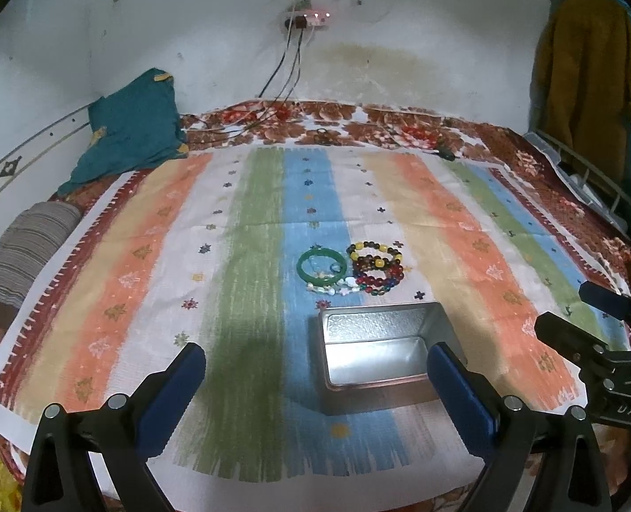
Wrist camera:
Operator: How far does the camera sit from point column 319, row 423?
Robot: 23.6 centimeters
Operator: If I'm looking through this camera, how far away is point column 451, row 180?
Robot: 69.6 centimeters
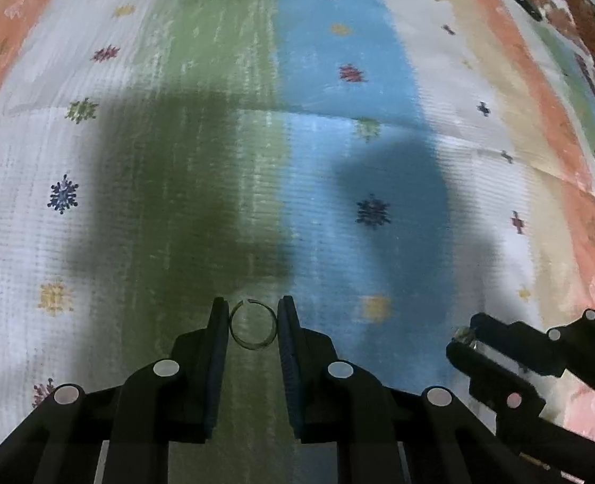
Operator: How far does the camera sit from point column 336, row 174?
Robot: 19.9 centimeters
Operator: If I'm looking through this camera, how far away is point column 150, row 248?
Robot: 15.8 centimeters
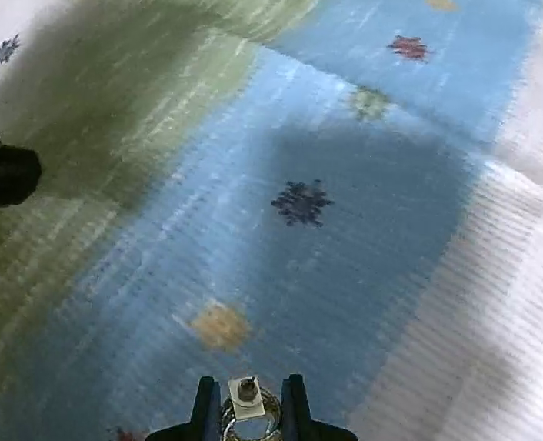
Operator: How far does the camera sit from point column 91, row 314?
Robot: 16.5 centimeters
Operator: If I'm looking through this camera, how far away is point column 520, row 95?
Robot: 21.9 centimeters
